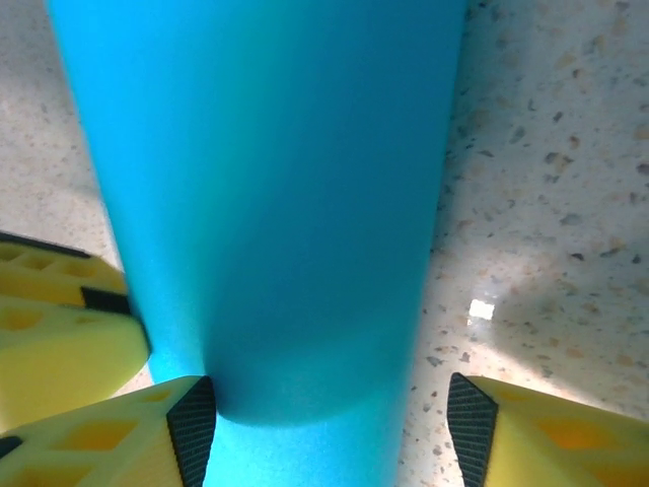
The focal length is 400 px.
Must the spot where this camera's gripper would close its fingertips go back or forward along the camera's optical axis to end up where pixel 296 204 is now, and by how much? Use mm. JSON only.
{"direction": "back", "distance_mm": 17}

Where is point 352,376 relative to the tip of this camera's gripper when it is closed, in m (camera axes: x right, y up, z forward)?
(0.005, 0.003, 0.004)

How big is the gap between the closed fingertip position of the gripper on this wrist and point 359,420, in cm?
1.7

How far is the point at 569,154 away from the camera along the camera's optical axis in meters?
0.078

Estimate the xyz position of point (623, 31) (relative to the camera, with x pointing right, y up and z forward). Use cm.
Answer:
(5.1, 3.7, 6.7)

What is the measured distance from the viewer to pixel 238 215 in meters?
0.077

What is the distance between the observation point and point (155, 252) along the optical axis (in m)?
0.087

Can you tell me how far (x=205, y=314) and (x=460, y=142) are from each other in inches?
2.72

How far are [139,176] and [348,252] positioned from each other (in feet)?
0.148

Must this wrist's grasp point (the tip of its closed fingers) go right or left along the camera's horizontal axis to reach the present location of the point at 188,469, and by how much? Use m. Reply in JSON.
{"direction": "left", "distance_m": 0.029}

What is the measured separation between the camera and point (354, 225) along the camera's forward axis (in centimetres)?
8.0

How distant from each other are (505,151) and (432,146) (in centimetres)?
1.6

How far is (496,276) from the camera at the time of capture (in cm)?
9.5

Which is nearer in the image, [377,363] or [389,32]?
[389,32]

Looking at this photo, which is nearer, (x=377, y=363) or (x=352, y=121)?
(x=352, y=121)

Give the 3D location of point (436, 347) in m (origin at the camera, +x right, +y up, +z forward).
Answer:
(0.031, -0.028, 0.112)

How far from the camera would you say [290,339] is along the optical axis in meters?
0.089

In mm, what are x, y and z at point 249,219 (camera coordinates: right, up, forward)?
(-15, 5, 78)

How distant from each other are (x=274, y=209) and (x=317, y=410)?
2.07 inches

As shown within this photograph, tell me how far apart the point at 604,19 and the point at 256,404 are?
0.105 m

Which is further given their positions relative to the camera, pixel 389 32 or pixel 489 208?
pixel 489 208

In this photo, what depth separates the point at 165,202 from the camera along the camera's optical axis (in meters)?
0.080

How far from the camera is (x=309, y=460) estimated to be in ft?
0.346

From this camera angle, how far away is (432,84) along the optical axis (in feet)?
0.250

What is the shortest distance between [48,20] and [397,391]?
0.706ft
